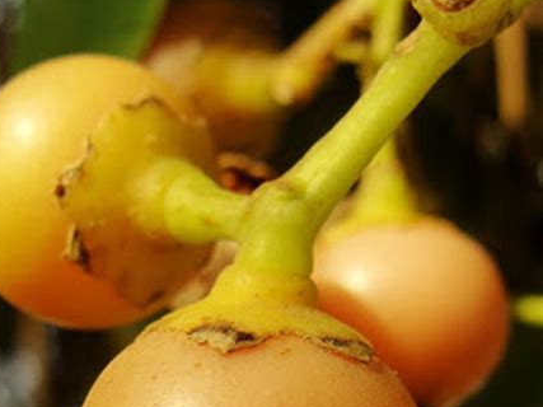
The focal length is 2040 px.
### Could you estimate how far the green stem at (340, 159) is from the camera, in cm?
8.9

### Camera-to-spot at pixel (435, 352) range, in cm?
10.6

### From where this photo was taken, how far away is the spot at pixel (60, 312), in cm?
10.5

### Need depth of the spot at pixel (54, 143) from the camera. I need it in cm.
10.1

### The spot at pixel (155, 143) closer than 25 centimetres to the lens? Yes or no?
Yes

